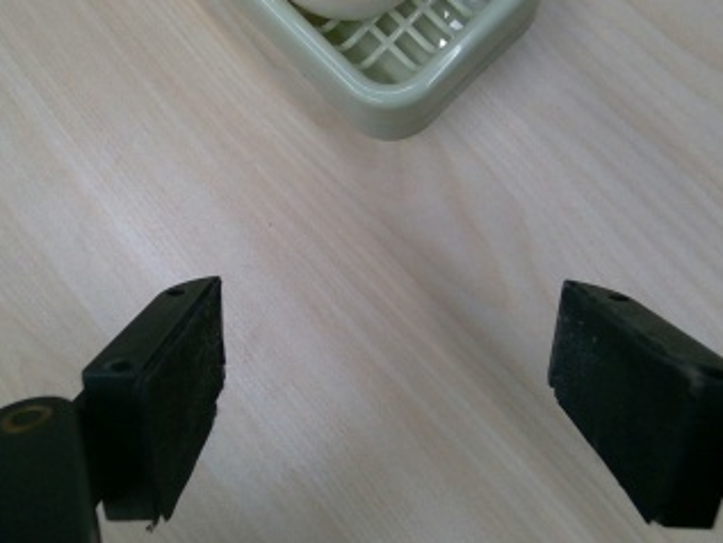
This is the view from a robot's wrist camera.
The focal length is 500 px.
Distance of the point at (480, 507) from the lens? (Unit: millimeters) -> Around 187 millimeters
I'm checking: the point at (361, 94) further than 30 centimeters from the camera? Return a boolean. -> False
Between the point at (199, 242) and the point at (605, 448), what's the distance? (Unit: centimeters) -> Around 15.7 centimeters
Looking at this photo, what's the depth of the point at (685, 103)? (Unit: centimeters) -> Around 18.0 centimeters
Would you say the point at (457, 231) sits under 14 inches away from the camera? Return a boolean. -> True
